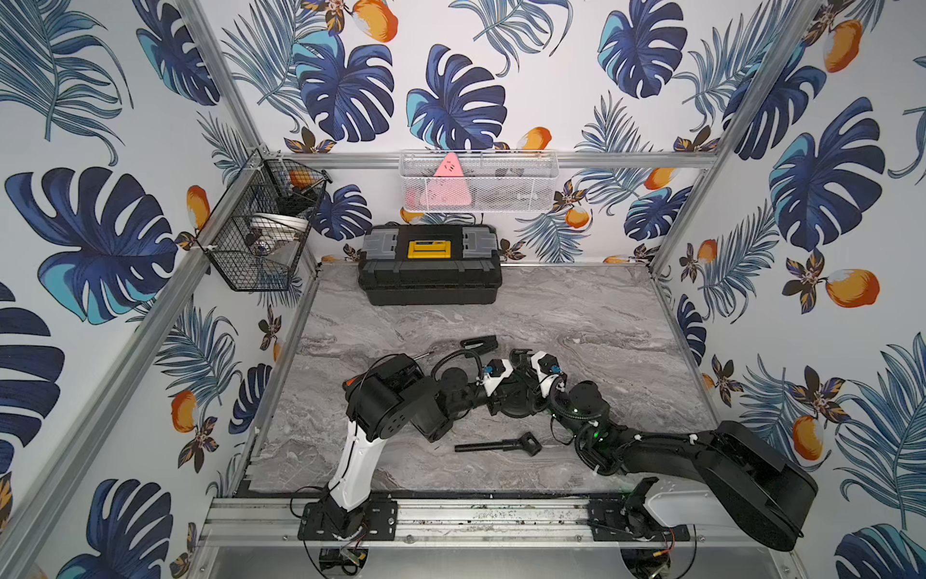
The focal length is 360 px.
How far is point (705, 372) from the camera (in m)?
1.029
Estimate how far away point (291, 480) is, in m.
0.815
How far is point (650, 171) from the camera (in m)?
0.992
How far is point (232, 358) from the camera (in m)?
0.857
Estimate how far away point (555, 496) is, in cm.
80.8
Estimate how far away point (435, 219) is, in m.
1.133
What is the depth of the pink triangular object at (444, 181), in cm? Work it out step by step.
Real span ≈ 12.2 cm
Opposite edges: (444, 156), (444, 206)
Span in pixels = 206 − 156 = 50 px
Depth = focal length × real span / span in pixels = 360 × 12.2 / 50 = 87.8 cm
